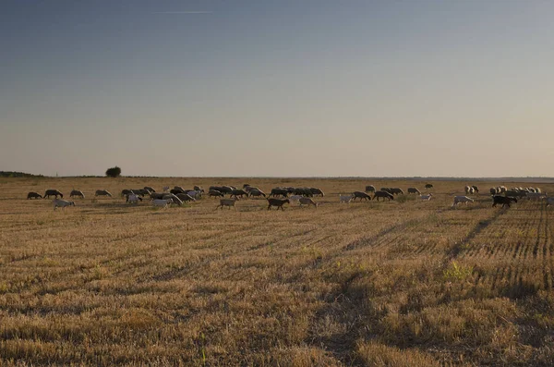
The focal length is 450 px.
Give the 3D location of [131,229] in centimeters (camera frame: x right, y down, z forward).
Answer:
(-700, 222, 2155)

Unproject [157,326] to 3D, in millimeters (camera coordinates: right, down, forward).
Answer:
(-2171, 2599, 8125)

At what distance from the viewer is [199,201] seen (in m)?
40.6

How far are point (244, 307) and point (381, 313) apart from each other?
2741mm

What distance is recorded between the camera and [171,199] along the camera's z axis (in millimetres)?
36938

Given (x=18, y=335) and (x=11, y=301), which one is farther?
(x=11, y=301)

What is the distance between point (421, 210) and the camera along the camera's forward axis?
106ft

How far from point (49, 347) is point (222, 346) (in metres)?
2.72

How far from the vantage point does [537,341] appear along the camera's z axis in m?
7.31

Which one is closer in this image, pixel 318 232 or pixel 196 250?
pixel 196 250

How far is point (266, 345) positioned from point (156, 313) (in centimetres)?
273

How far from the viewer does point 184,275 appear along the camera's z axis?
12406 mm

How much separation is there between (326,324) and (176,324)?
273cm

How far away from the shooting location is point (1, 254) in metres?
15.0

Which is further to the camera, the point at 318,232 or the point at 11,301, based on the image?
the point at 318,232

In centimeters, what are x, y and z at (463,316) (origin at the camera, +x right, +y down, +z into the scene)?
(350, 249, 838)

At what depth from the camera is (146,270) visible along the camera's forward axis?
506 inches

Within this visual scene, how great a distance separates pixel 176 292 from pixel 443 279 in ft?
21.3

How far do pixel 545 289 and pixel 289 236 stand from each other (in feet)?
36.9

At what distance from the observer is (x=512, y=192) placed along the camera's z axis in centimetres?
4419

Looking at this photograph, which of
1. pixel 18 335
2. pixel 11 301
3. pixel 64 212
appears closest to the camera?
pixel 18 335

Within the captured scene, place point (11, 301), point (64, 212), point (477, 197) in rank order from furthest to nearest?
point (477, 197), point (64, 212), point (11, 301)

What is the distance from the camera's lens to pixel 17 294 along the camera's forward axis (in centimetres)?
1012
